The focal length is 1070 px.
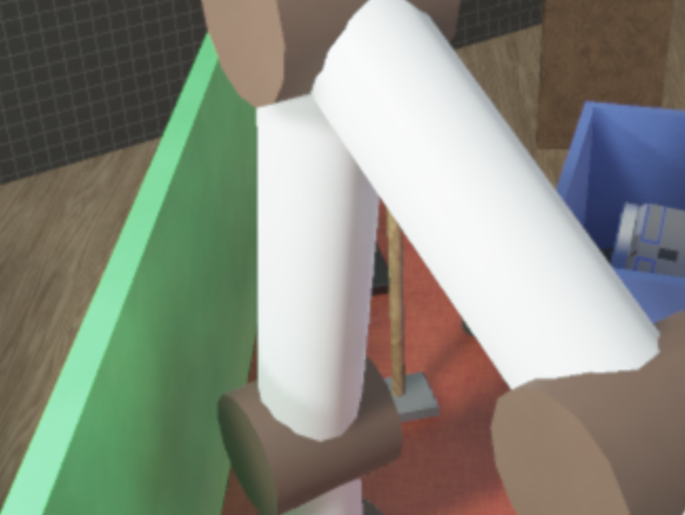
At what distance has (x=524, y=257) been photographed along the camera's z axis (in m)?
0.477

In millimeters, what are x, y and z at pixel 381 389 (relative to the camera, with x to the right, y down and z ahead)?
(27, 92, 749)

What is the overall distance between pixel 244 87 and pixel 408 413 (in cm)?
51.1

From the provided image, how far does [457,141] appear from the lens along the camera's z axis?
49.0 centimetres

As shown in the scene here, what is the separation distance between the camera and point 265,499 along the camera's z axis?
742 millimetres

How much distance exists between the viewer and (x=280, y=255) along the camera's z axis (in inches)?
24.57

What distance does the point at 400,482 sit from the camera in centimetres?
93.2

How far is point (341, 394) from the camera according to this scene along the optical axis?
0.703 metres

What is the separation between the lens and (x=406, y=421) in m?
0.996

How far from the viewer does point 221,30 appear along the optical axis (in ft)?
1.802

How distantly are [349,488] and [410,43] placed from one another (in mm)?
380

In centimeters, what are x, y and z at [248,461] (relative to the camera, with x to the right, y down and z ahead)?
(-6.5, 14.1, 74.9)

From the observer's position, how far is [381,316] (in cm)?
113.7

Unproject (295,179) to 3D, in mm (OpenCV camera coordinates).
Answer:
(-26, -42, 583)
